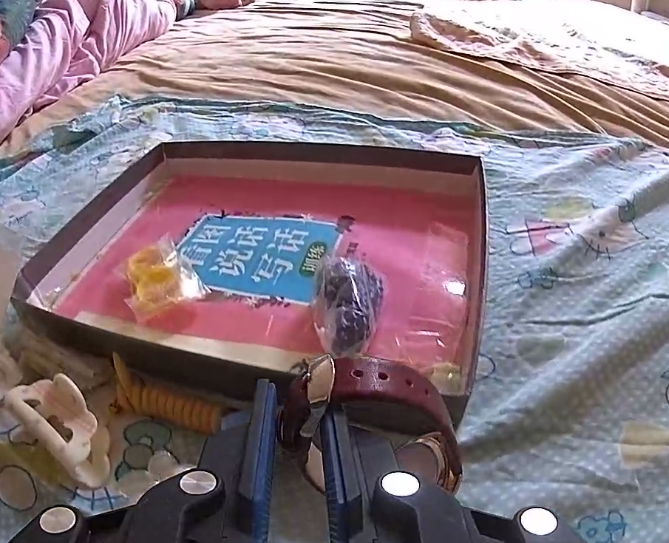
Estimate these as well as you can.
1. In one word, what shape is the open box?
Rectangular
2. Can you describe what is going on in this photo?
A black gripper is holding a dark red strap, with an open, shallow box just beyond it. Inside the box are small clear plastic packets, one with something yellow and one with something dark. A cream-colored clip and an orange coiled item lie nearby on patterned fabric.
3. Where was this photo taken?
It looks like it was taken on a bed covered with patterned fabric.
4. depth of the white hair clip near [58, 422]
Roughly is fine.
~8 inches
